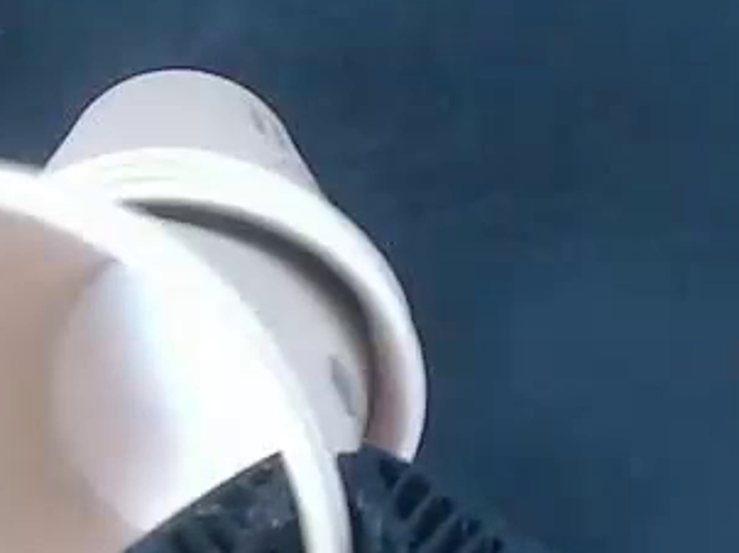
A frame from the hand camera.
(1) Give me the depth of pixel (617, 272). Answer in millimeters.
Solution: about 273mm
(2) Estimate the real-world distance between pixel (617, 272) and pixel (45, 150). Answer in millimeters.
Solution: about 137mm
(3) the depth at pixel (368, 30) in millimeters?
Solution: about 255mm
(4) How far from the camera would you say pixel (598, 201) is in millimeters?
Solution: about 270mm
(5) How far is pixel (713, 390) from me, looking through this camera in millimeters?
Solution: about 281mm
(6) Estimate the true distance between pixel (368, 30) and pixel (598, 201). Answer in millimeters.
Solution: about 69mm
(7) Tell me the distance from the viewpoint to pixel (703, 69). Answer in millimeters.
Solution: about 271mm
